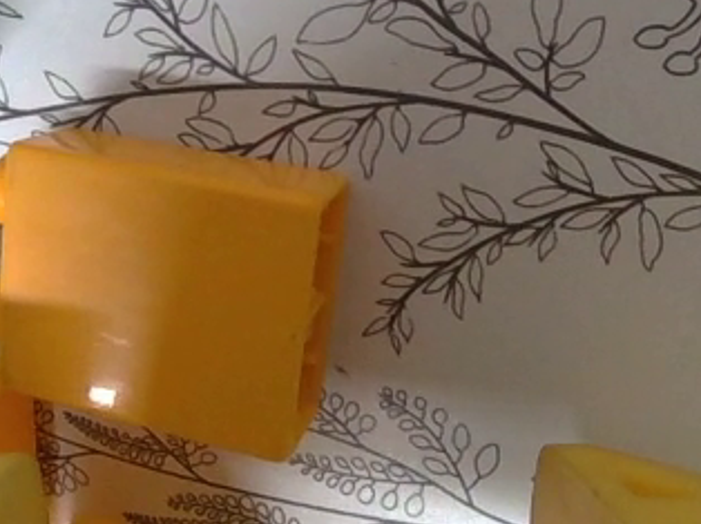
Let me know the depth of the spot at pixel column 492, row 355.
It's 10.9 cm away.
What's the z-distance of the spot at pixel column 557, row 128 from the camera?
The spot at pixel column 557, row 128 sits about 10.0 cm away.
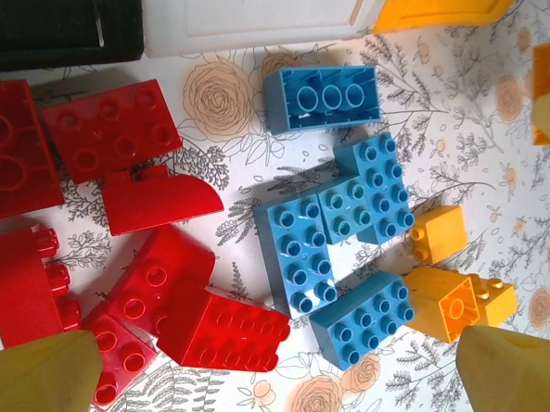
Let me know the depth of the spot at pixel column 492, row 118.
It's 30.1 cm away.
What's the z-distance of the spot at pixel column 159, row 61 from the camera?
The spot at pixel column 159, row 61 sits about 17.5 cm away.
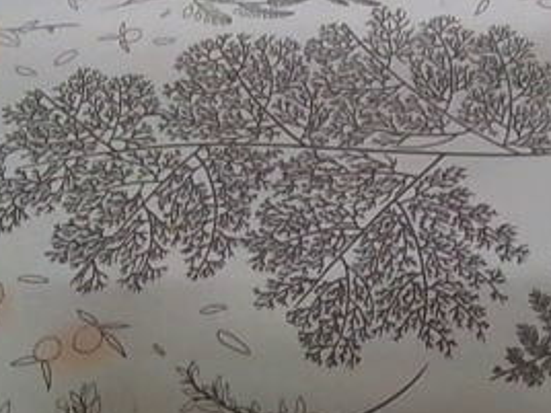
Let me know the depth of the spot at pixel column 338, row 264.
It's 18.4 cm away.
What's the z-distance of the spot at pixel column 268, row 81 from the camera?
The spot at pixel column 268, row 81 sits about 22.0 cm away.
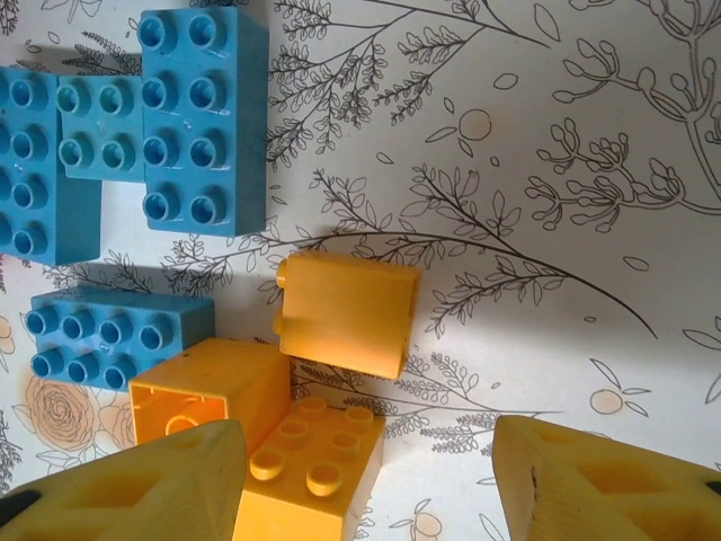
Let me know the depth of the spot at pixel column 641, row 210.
It's 11.8 cm away.
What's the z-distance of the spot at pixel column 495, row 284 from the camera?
The spot at pixel column 495, row 284 sits about 13.2 cm away.
